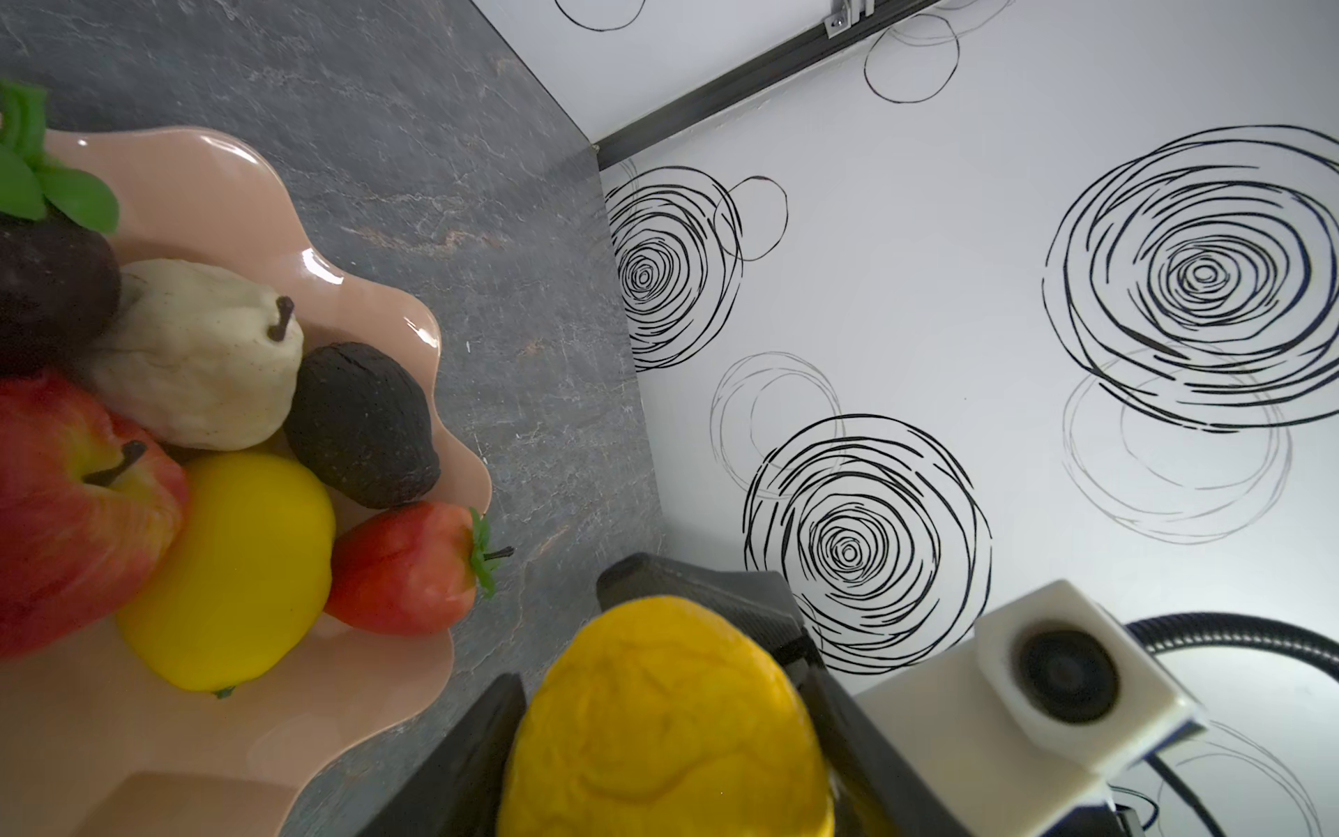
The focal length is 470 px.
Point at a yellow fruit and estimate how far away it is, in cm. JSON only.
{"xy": [667, 739], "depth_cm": 6.9}
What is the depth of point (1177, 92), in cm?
54.2
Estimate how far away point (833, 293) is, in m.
0.669
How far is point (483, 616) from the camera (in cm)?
34.0
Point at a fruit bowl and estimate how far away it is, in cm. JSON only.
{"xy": [127, 757], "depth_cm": 15.6}
